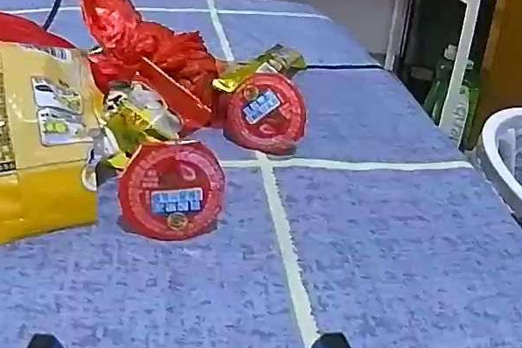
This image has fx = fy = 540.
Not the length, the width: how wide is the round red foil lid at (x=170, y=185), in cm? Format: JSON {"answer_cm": 4.6}
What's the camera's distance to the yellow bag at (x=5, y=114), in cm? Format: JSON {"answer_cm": 23.4}
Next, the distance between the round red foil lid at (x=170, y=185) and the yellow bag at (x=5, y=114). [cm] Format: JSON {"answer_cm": 8.3}
